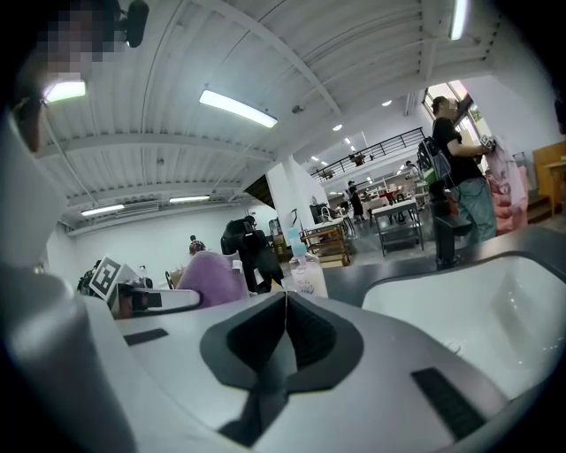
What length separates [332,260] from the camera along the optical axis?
7.476ft

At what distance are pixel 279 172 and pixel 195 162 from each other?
2283 millimetres

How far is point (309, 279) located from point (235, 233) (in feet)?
3.567

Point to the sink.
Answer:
[495,302]

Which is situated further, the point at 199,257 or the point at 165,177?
the point at 165,177

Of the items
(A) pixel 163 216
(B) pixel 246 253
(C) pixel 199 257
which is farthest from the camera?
(A) pixel 163 216

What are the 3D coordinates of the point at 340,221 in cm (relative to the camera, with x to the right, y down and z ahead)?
(100.5, -10.1, 239.4)

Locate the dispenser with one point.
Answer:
(306,273)

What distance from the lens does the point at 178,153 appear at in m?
1.952

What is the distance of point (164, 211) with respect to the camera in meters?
3.385

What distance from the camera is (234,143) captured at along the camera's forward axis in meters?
2.418

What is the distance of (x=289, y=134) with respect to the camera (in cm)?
267.8

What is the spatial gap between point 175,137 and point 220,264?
2621mm

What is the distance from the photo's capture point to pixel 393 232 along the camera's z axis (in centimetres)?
199.1

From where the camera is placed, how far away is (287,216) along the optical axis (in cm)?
375.5

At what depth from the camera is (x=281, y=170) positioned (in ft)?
12.856

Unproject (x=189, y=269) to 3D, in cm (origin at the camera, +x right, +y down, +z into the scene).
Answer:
(-15.2, 6.7, 17.9)

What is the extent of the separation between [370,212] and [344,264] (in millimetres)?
1878

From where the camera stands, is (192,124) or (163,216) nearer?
(192,124)
